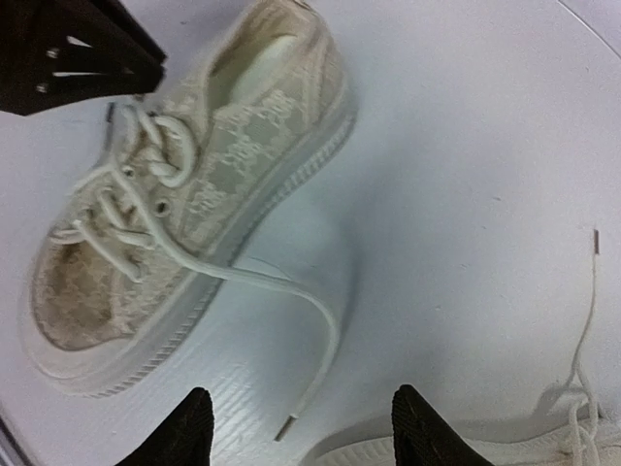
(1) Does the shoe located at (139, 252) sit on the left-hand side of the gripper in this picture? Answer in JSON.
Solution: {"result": true}
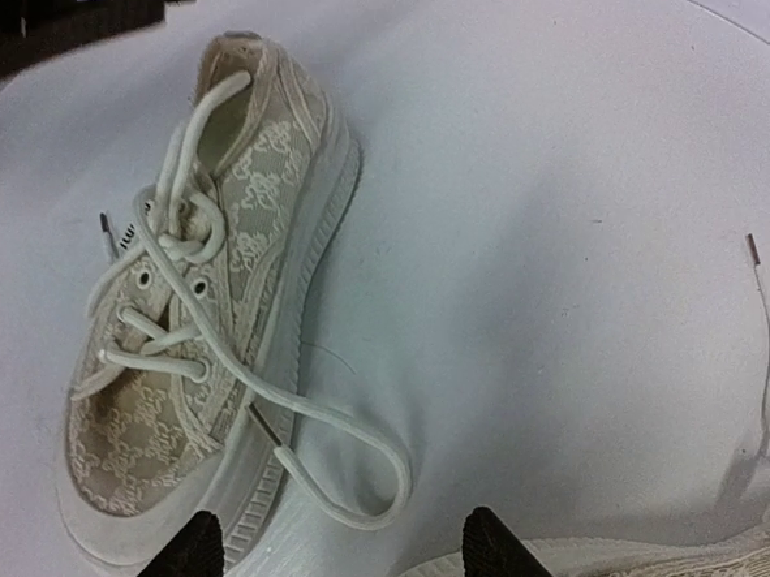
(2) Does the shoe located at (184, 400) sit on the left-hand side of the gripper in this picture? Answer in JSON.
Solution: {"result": true}
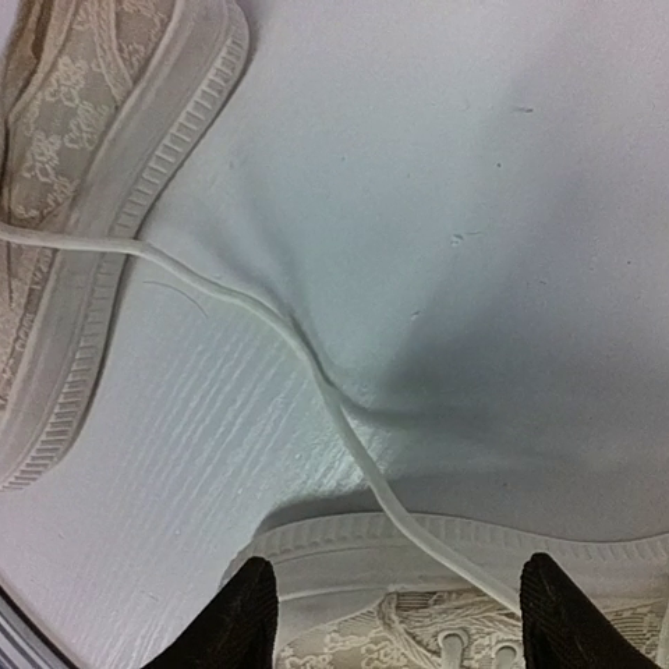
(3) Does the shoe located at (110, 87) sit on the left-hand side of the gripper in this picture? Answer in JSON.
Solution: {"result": true}
